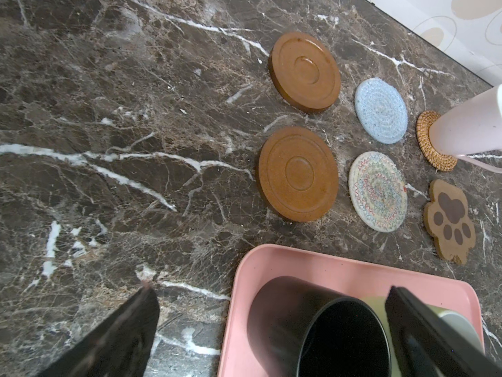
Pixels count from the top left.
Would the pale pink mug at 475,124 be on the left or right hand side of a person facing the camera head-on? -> left
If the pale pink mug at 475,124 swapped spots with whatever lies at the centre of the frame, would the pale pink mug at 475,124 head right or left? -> left
